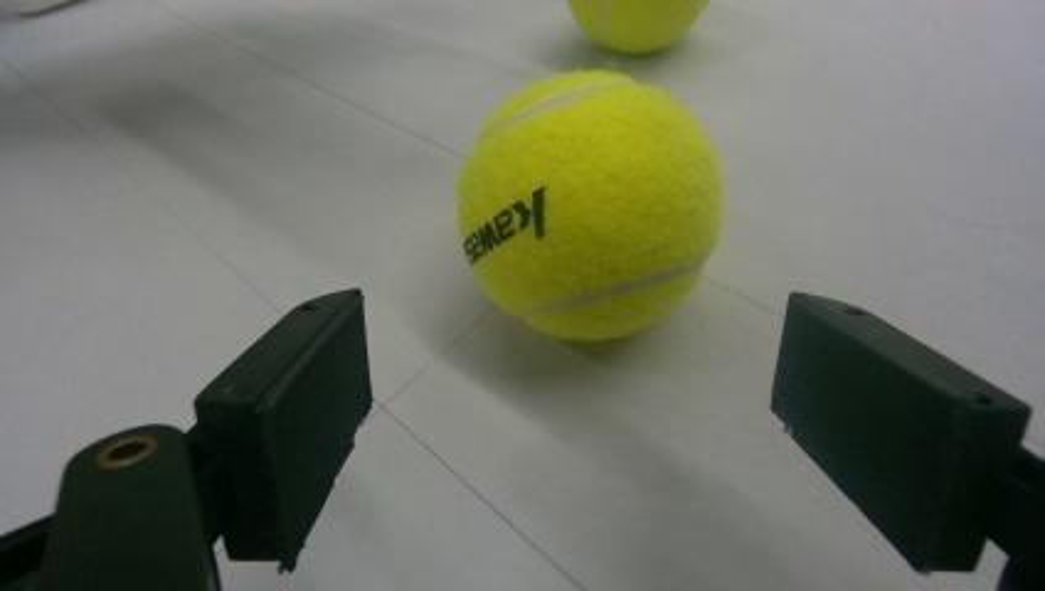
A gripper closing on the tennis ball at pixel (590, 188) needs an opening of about 60 millimetres.
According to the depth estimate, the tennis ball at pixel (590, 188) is 108 millimetres from the camera.
